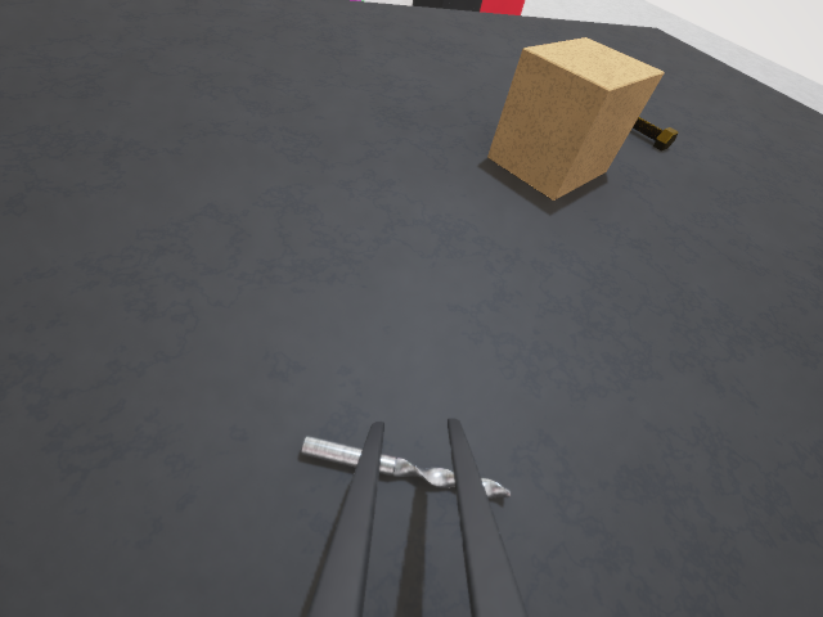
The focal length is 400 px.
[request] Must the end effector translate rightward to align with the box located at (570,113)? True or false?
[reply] true
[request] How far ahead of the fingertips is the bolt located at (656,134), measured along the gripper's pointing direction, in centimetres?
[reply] 32.2 centimetres more.
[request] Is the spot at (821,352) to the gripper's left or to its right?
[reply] Confirmed: right.
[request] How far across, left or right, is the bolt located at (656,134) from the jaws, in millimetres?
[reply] I'd say 244 millimetres right.
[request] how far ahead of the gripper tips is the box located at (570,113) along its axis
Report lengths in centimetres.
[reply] The box located at (570,113) is 18.2 centimetres ahead.
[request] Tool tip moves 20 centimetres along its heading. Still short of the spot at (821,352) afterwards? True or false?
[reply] false
